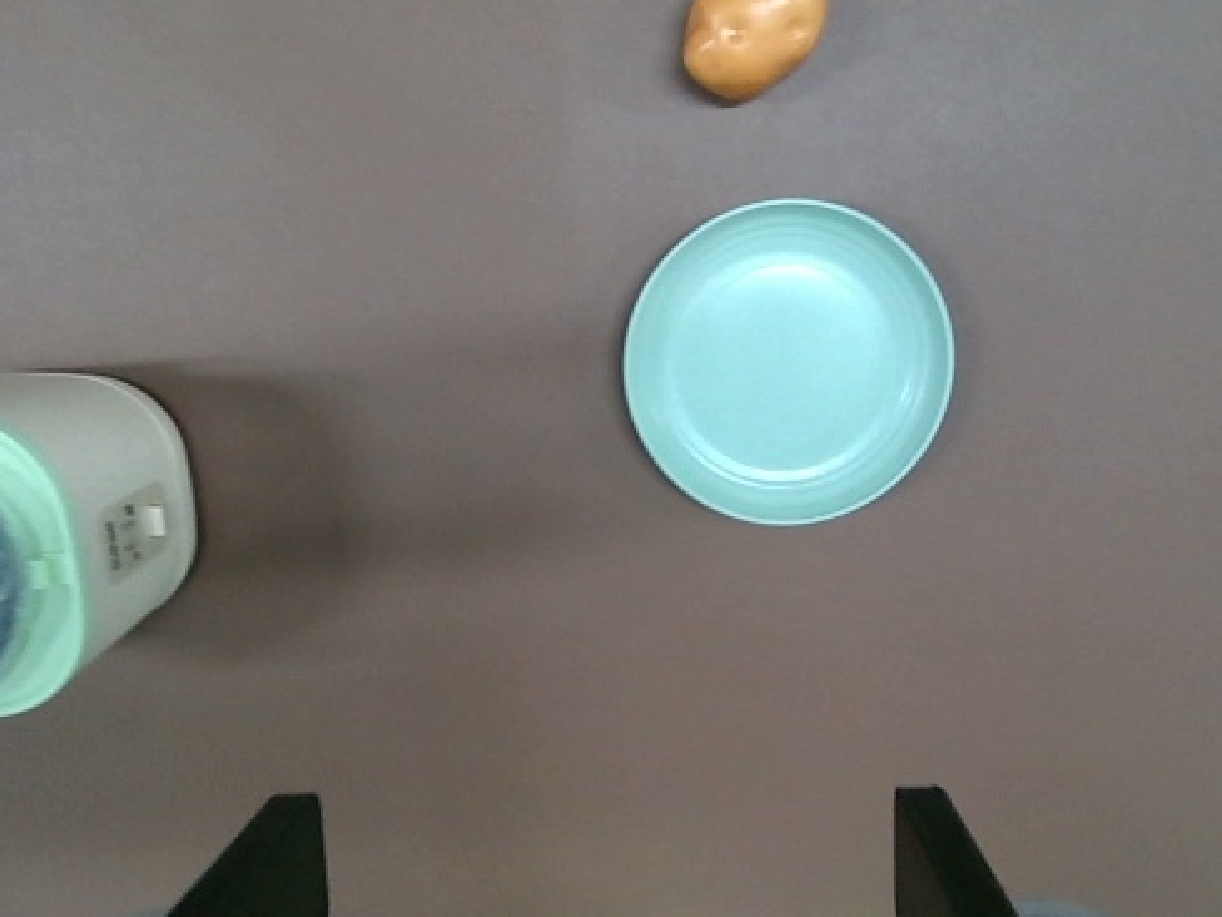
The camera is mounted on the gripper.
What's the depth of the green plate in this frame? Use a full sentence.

The distance between the camera and the green plate comes out to 59.9 cm.

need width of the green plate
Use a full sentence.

The physical width of the green plate comes out to 20.1 cm.

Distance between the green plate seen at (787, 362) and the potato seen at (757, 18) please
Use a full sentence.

The straight-line distance between the green plate and the potato is 19.8 cm.

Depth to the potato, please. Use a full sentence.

In this image, the depth of the potato is roughly 50.9 cm.

